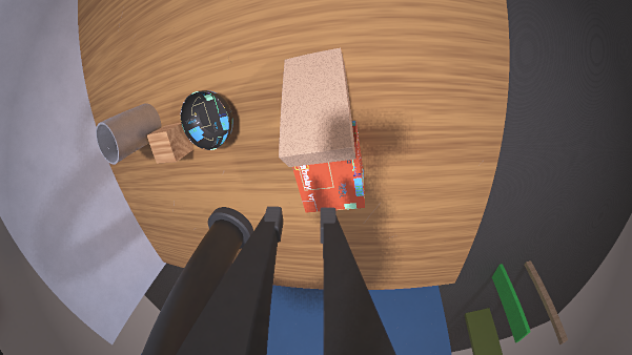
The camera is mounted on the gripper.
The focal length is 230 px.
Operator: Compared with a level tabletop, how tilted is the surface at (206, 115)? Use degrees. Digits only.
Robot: 0
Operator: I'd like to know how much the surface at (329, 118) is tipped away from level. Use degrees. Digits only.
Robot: 46
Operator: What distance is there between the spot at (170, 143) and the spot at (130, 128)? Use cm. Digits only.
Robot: 7.5
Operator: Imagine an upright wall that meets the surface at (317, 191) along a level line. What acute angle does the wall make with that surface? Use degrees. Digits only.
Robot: 90
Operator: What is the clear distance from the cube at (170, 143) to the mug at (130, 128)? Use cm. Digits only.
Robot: 1.3
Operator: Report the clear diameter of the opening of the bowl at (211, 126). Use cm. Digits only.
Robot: 8.2
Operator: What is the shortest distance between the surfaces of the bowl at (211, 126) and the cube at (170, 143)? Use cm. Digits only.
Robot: 2.0
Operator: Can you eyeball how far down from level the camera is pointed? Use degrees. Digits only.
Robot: 59
